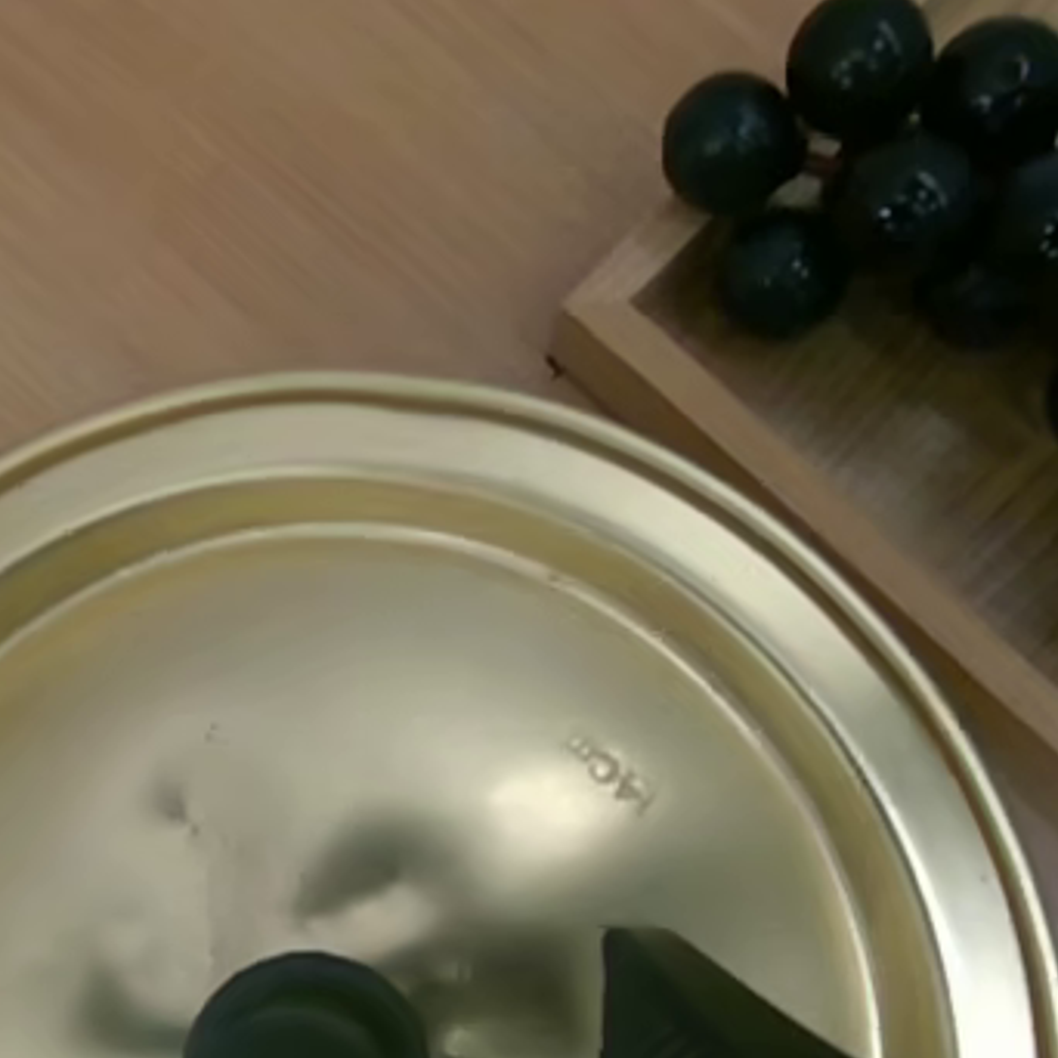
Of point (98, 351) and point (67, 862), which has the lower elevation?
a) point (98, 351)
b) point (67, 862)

a

